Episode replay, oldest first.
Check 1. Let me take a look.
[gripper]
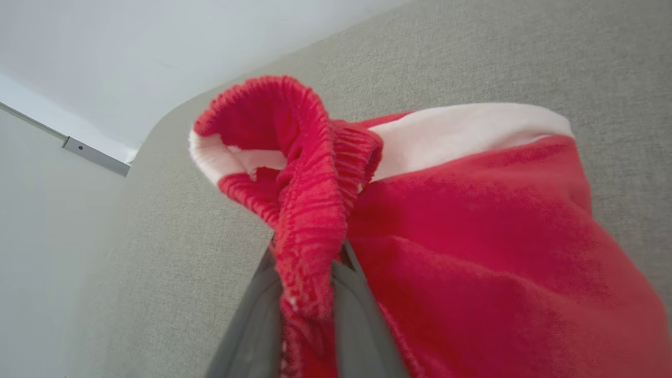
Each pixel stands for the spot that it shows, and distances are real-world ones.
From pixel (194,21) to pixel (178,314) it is 50.7 cm.
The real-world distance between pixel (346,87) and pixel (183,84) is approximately 55.3 cm.
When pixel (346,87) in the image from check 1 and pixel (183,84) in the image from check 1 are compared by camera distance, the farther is pixel (183,84) in the image from check 1.
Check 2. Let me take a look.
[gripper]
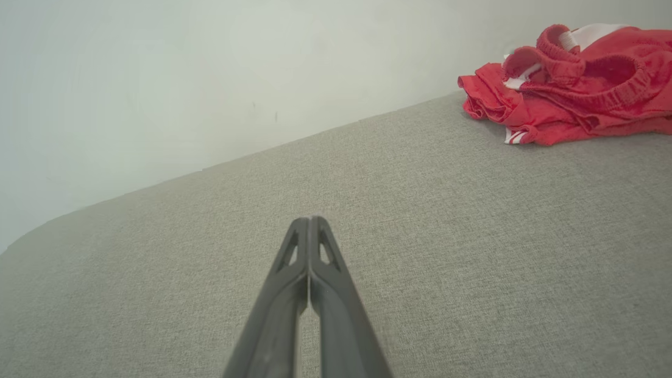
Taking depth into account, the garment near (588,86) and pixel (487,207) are 15.7 cm apart.
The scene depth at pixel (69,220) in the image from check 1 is 94.8 cm.
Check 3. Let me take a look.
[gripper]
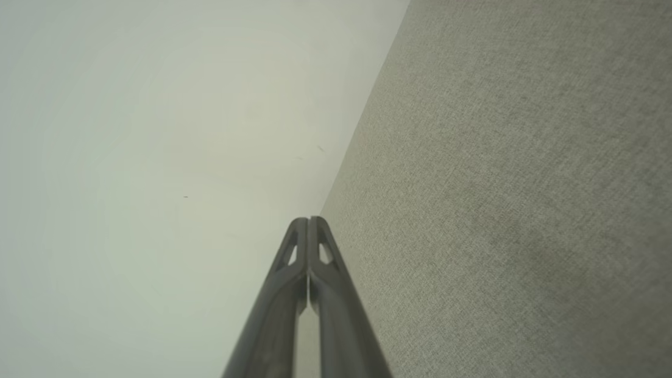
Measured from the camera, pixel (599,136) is 13.9 cm away.
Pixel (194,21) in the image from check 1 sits 53.9 cm from the camera.
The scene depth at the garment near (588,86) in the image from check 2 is 27.7 cm.
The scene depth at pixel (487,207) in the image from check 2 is 23.6 cm.
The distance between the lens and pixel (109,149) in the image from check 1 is 102.8 cm.
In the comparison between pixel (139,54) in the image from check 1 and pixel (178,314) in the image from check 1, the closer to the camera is pixel (178,314) in the image from check 1.
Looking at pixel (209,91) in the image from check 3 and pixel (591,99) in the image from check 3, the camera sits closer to pixel (591,99) in the image from check 3.
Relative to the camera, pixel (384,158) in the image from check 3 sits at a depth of 33.3 cm.
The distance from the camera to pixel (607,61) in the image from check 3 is 14.5 cm.
